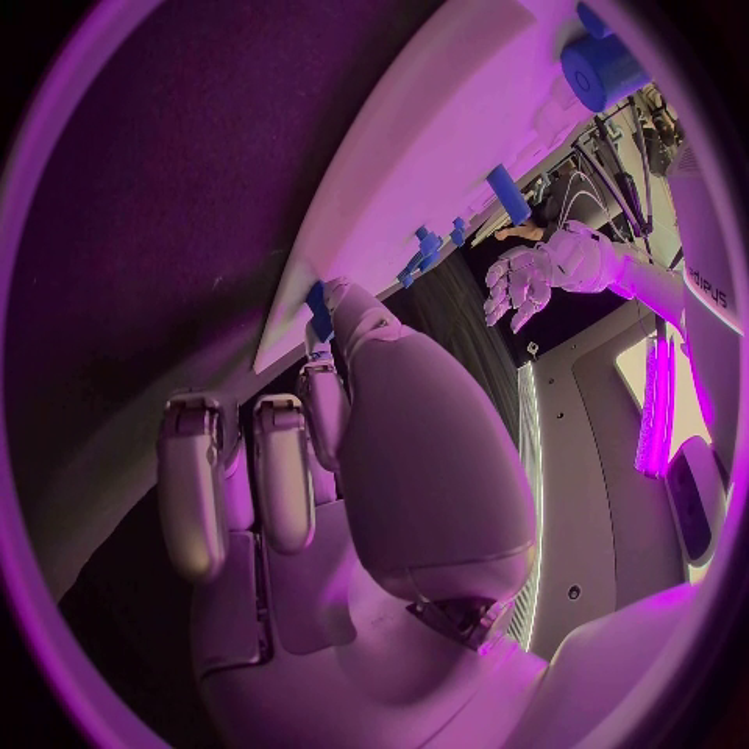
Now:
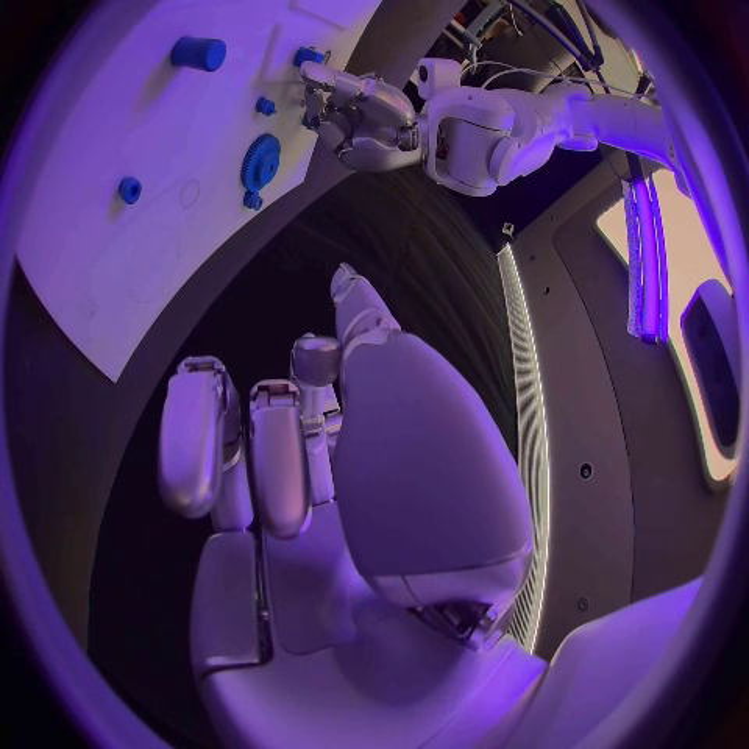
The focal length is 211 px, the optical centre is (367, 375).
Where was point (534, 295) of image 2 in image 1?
[548, 418]
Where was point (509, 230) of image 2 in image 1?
[533, 349]
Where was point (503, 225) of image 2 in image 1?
[528, 344]
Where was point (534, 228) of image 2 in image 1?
[556, 353]
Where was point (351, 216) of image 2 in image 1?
[412, 301]
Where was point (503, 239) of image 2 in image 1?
[526, 357]
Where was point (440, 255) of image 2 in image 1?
[474, 360]
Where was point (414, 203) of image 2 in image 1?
[459, 304]
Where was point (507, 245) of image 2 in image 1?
[529, 363]
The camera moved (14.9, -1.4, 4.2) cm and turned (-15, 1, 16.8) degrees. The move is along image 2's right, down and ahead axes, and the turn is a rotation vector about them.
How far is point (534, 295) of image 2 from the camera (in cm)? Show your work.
Same point in image 1: (548, 418)
Lens distortion: too large to triangulate
Estimated depth ≈ 176.1 cm
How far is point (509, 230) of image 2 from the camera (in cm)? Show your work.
Same point in image 1: (533, 349)
Lens distortion: too large to triangulate
Estimated depth ≈ 237.1 cm
